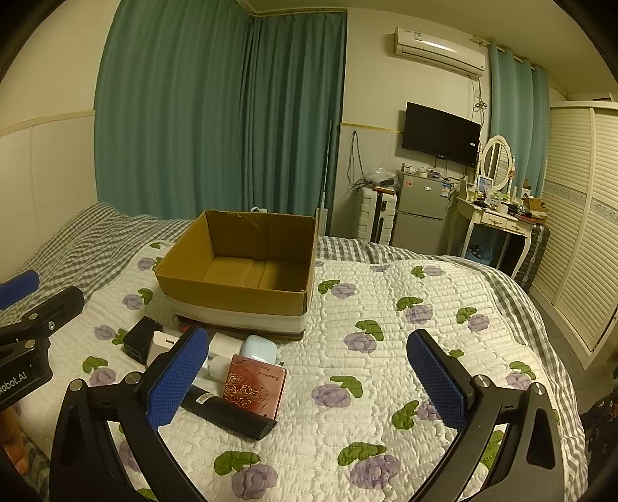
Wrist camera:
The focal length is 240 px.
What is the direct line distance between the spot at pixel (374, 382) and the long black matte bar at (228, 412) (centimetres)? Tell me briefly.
~18.8 centimetres
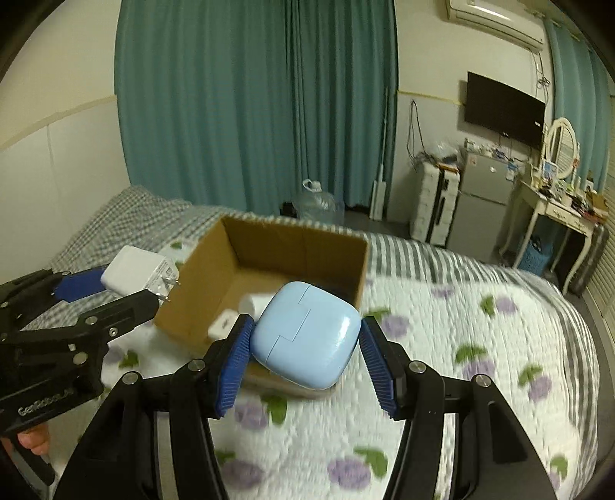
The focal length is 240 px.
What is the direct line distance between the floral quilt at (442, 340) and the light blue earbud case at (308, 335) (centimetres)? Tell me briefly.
~27.1 centimetres
